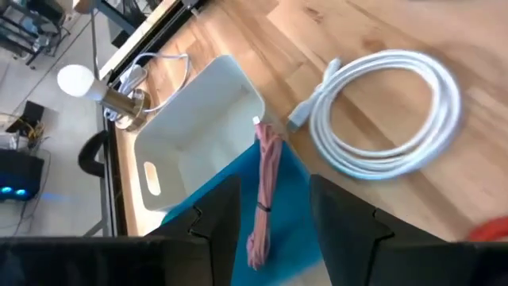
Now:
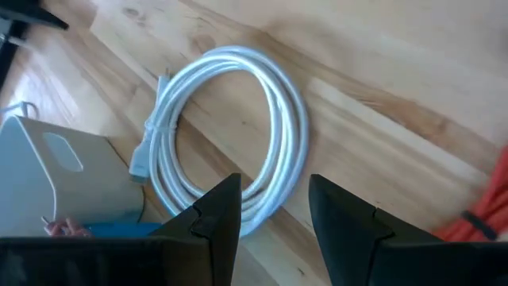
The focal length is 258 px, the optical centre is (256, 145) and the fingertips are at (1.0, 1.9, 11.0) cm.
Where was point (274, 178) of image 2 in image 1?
[422, 146]
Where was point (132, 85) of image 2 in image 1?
[297, 61]
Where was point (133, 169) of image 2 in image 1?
[293, 117]
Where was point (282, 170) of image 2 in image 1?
[430, 143]
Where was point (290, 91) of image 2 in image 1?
[452, 90]
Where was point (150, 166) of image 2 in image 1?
[311, 119]
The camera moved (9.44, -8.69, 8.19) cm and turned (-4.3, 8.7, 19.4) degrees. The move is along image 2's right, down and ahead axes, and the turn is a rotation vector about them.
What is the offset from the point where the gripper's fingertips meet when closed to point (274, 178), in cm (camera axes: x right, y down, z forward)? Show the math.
In image 1: (422, 146)
Lens distortion: small
Corrected for the turn = (422, 146) rotated by (4.3, -8.7, -19.4) degrees = (362, 82)
Shift in y = 82 - 178 = -96 px
Pixels from centre = 82 - 145 = -63 px
Depth = (focal length × move down - pixels from centre × move ahead) / shift = (258 × (-8.69) - (-63) × 8.19) / (-96) = (-2242.02 - (-515.97)) / (-96) = -1726.05 / (-96) = 18.0 cm
Right of the camera = (x - centre x) × depth / focal length = (274 - 256) × 18.0 / 258 = 1.3 cm
Down from the camera = (y - centre y) × depth / focal length = (178 - 145) × 18.0 / 258 = 2.3 cm
Offset = (right, down, depth) - fingertips = (1.3, 2.3, 18.0) - (1.0, 1.9, 11.0) = (0.3, 0.4, 7.0) cm
Between the fingers? no
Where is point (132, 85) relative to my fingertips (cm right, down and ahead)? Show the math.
In image 1: (297, 61)
Lens distortion: small
Corrected for the turn = (297, 61) rotated by (4.3, -8.7, -19.4) degrees = (225, 37)
Shift in x = 225 - 132 = 93 px
Pixels from centre = 225 - 256 = -31 px
Depth = (focal length × move right - pixels from centre × move ahead) / shift = (258 × 9.44 - (-31) × 8.19) / 93 = (2435.52 - (-253.89)) / 93 = 2689.41 / 93 = 28.9 cm
Right of the camera = (x - centre x) × depth / focal length = (132 - 256) × 28.9 / 258 = -13.9 cm
Down from the camera = (y - centre y) × depth / focal length = (85 - 145) × 28.9 / 258 = -6.7 cm
Offset = (right, down, depth) - fingertips = (-13.9, -6.7, 28.9) - (1.0, 1.9, 11.0) = (-14.9, -8.6, 17.9) cm
Between the fingers? no
